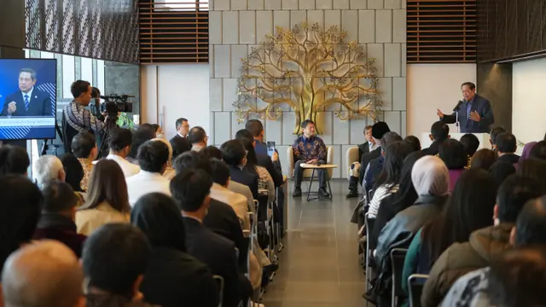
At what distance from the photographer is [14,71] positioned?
7.30 m

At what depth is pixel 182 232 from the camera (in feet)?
9.69

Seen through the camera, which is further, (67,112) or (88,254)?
(67,112)

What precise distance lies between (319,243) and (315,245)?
107 mm

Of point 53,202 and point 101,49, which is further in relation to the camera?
point 101,49

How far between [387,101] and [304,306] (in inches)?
367

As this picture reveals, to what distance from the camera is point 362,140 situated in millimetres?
14742

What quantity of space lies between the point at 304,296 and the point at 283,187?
2.91 m

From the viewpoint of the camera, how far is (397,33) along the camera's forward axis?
48.3 feet

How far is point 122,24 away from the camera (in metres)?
14.3

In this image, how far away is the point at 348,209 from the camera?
10992 mm

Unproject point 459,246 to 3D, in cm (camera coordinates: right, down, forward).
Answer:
(74, 37, 309)

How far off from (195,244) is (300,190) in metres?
8.63

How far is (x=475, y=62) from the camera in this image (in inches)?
586

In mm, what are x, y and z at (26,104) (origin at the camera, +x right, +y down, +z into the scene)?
(-2335, -465, 7383)

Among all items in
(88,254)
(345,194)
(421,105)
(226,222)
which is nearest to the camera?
(88,254)

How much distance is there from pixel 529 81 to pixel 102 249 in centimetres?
1195

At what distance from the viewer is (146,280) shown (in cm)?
289

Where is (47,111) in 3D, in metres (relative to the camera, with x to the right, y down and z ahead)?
(-2.17, -0.41, 7.48)

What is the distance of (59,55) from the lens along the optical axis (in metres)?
11.6

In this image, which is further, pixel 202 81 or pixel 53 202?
pixel 202 81

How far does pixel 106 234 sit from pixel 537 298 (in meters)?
1.20

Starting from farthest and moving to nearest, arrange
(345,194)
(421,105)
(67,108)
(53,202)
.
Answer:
(421,105), (345,194), (67,108), (53,202)
